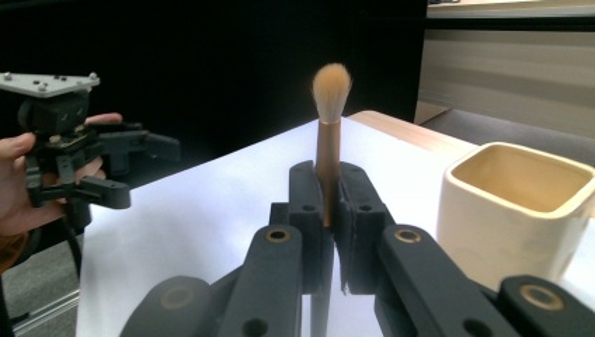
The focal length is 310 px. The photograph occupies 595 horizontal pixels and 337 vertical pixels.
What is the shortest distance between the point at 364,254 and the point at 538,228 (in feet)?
0.59

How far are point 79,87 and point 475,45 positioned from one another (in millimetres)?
1546

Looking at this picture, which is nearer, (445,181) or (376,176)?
(445,181)

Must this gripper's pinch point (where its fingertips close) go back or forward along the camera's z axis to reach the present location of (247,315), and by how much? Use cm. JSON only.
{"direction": "back", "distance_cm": 6.7}

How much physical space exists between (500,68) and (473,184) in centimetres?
133.5

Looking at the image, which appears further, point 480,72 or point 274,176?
point 480,72

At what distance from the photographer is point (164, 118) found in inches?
38.84

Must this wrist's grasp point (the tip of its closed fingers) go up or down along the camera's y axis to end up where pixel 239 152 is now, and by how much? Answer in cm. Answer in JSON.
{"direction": "up", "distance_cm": 3.5}

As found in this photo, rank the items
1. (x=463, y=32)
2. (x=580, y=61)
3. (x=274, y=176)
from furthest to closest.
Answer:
(x=463, y=32), (x=580, y=61), (x=274, y=176)

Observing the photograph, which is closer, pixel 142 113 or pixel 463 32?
pixel 142 113

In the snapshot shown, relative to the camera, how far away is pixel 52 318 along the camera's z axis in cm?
109.9

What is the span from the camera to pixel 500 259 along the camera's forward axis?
0.22m

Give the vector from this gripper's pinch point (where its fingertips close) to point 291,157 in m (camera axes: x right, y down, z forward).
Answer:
(-0.019, -0.023, 0.416)

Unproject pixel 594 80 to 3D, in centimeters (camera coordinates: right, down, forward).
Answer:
(105.3, -30.8, 107.7)

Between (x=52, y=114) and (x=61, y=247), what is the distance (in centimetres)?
160.2

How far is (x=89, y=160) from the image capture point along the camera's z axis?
1.011 feet

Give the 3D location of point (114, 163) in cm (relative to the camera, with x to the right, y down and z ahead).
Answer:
(-20.5, -0.5, 34.1)

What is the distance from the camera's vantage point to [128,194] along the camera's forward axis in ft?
0.83

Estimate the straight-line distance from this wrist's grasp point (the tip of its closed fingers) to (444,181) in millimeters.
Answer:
165

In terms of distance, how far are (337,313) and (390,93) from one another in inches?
48.12

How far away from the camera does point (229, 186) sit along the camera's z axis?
18.93 inches

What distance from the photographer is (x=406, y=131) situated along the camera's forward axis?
1.937ft

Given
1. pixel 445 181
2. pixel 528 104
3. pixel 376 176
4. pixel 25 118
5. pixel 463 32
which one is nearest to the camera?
pixel 445 181

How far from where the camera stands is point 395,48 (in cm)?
124.9

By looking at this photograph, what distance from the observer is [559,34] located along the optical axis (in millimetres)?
1105

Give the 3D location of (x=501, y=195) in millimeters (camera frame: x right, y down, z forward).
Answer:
(188, 26, 278)

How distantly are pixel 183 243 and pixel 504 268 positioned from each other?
337 millimetres
